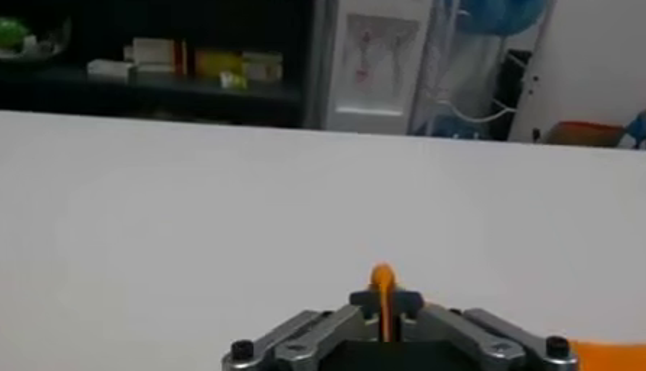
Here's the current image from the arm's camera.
Question: Depth difference? the spot at pixel <504, 42> vs. the spot at pixel <575, 200>. [meters] Return JSON.
Answer: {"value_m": 1.37}

Question: Compare the depth of the spot at pixel <448, 260> and the spot at pixel <219, 57>. Which is farther? Return JSON.
Answer: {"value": "spot at pixel <219, 57>"}

Question: Camera distance of the spot at pixel <60, 163>? [meters] Return JSON.
Answer: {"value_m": 0.48}

Question: Let me know the depth of the spot at pixel <370, 118>. [meters] Return JSON.
Answer: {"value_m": 1.65}

Question: Depth of the spot at pixel <120, 71> from the viewer? [meters] Return JSON.
Answer: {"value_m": 1.63}

Question: What is the distance between the spot at pixel <448, 260> and the spot at pixel <120, 71>, measured point to point? [meters] Return JSON.
Answer: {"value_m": 1.52}

Question: distance from the spot at pixel <370, 118> to the spot at pixel <60, 163>? [meters] Return JSON.
Answer: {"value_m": 1.26}

